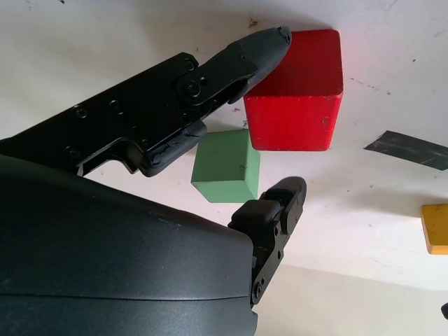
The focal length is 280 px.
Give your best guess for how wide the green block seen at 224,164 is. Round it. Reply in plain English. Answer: Something like 2 in.
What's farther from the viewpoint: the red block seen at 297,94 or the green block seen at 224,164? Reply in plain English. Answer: Probably the green block.
